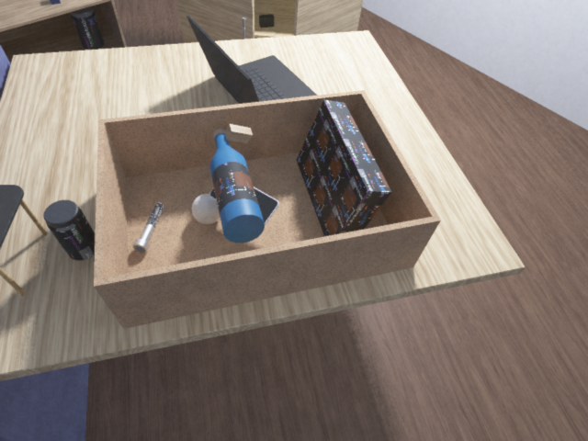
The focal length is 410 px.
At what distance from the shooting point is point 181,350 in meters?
1.607

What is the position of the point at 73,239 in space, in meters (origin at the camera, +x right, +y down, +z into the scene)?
(-0.424, 0.036, 0.779)

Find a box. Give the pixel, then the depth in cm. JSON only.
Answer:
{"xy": [341, 172], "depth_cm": 83.2}

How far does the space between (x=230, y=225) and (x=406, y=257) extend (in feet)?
1.210

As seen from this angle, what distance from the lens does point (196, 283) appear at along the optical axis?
69.8 cm

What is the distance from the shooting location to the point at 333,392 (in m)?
1.546

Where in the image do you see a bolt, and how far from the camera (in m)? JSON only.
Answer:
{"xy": [148, 230], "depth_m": 0.865}

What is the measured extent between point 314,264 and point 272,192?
28.7 centimetres

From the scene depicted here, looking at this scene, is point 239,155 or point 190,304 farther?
point 239,155

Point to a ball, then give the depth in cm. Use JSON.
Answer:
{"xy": [205, 209], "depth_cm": 86.5}

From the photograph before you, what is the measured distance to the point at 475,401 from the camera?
1560mm

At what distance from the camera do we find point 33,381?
1.114m

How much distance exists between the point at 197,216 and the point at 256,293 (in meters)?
0.221

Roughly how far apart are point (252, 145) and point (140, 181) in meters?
0.283

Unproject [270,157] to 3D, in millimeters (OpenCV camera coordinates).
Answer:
(-61, -163, 1053)

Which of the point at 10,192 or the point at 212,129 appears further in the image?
the point at 212,129

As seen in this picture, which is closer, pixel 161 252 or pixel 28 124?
pixel 161 252

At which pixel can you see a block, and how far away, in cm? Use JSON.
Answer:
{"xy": [238, 133], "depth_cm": 89.4}

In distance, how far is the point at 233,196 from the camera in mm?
743

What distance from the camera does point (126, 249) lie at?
0.848 meters

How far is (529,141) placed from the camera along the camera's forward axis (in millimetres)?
2510
